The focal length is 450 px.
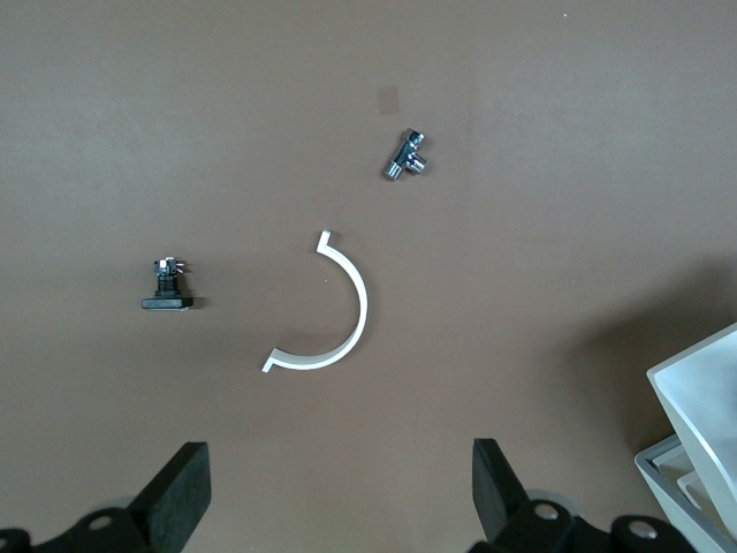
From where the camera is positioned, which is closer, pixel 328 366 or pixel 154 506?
pixel 154 506

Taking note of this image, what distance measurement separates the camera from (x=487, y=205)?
1.745 ft

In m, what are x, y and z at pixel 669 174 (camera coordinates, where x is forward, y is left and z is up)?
(0.520, -0.350, 0.126)

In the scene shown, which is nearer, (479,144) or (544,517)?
(544,517)

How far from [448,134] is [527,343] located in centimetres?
27.8

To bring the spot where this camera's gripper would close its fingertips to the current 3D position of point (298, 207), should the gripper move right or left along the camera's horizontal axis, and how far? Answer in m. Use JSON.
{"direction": "left", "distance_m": 0.078}

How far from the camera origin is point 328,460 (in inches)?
23.97

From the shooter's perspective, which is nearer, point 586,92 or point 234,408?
point 586,92

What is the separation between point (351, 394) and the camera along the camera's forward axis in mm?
587

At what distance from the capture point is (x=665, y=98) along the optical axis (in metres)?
0.502

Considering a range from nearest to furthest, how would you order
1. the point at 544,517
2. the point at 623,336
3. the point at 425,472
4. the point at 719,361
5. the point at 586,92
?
1. the point at 544,517
2. the point at 719,361
3. the point at 586,92
4. the point at 623,336
5. the point at 425,472

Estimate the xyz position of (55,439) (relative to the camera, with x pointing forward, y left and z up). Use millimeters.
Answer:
(609, 435, -217)

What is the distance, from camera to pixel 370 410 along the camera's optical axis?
0.592 metres

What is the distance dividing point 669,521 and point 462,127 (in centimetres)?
60.1

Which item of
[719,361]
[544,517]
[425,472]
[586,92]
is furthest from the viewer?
[425,472]

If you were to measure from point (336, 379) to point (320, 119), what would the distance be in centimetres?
32.3

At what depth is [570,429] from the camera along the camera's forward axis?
1.947 ft

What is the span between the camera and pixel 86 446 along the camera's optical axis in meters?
0.610

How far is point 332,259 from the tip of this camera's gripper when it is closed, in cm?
39.6

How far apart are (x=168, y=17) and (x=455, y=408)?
57.9 cm

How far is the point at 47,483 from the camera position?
622 millimetres

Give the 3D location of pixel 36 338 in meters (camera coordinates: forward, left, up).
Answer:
(0.577, 0.438, -0.074)

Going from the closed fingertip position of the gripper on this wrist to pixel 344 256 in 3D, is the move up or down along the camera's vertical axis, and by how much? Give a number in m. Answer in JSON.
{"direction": "up", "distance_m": 0.092}

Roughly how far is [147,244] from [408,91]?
363 millimetres

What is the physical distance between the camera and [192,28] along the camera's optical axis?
0.494m

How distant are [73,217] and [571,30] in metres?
0.622

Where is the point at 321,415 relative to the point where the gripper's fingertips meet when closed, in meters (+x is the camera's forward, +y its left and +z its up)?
(0.430, 0.057, -0.116)
